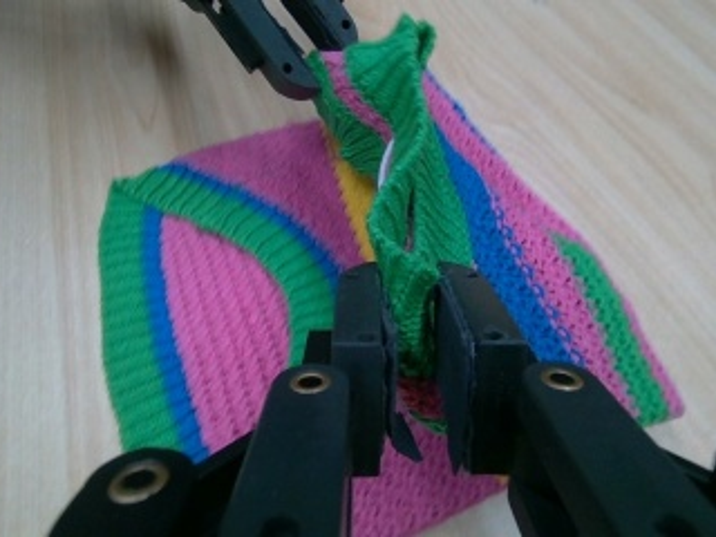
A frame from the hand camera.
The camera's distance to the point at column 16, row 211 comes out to 7.8 inches.
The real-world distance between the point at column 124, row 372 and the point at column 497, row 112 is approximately 7.7 inches.
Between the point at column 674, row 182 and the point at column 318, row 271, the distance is 6.3 inches.
